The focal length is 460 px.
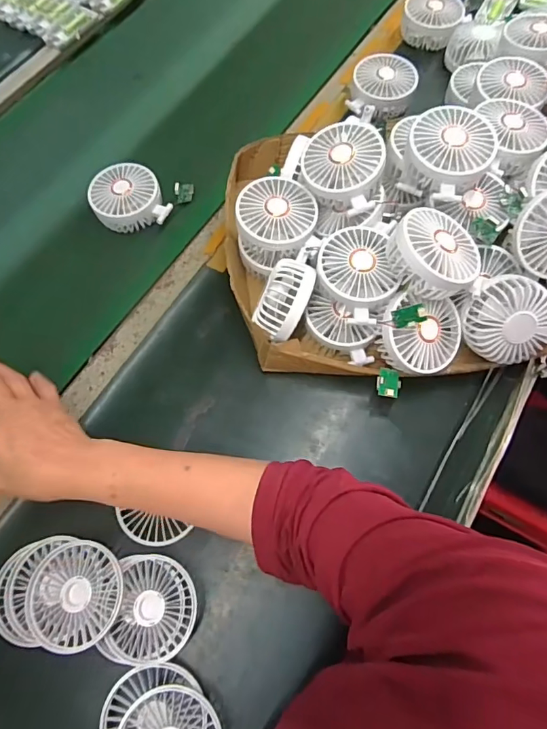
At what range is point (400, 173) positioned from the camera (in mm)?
528

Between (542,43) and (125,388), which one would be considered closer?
(125,388)

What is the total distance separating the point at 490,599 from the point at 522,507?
612 mm

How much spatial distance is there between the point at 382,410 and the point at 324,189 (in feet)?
0.80

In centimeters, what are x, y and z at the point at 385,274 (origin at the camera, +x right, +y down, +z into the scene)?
(11.1, -9.0, 46.1)

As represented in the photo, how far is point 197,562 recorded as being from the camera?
17.63 inches

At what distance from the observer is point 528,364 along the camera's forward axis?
20.20 inches

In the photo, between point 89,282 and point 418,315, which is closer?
point 418,315

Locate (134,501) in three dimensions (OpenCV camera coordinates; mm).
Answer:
(-118, 116, 391)

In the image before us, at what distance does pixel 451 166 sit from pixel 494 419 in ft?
0.87

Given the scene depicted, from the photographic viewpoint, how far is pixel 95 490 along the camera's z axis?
38.2cm

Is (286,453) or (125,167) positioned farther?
(125,167)

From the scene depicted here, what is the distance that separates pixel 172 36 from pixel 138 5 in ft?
0.32

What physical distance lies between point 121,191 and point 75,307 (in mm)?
161

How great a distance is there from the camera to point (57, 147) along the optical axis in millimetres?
656

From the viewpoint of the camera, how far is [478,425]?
0.49 m

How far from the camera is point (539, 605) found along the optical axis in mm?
192

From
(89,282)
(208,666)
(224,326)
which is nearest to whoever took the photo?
(208,666)

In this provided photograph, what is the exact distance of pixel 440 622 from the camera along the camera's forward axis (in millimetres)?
213

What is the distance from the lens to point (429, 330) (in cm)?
46.1

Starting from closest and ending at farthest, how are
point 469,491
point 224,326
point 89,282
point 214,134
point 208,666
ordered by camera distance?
point 208,666 → point 469,491 → point 224,326 → point 89,282 → point 214,134

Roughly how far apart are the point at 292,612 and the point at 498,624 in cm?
27.6

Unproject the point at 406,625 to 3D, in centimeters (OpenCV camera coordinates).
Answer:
(6.7, 13.1, 23.1)
